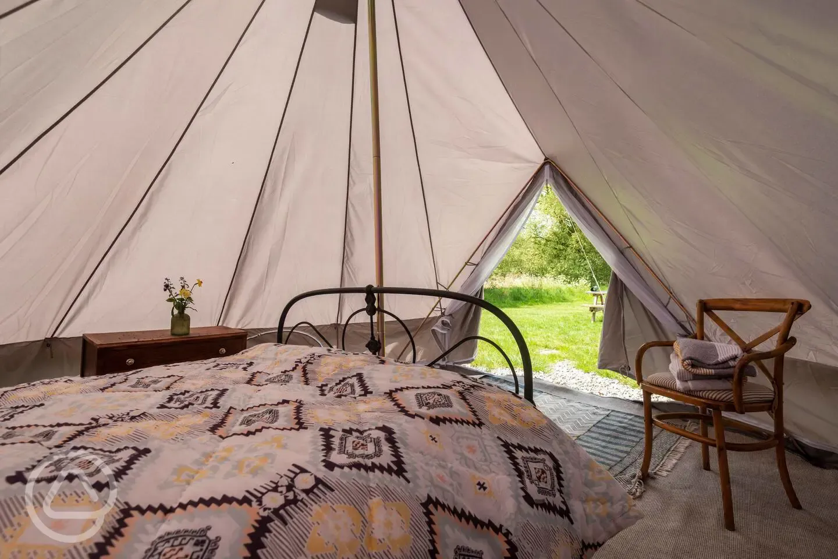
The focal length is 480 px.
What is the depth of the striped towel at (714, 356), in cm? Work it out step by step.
Edges: (672, 371), (756, 371)
Real size ~ 38.8 cm
Size in pixels = 756 - 672 = 84 px
Depth = focal length * real size / size in pixels = 480 * 38.8 / 84 = 221.7 cm
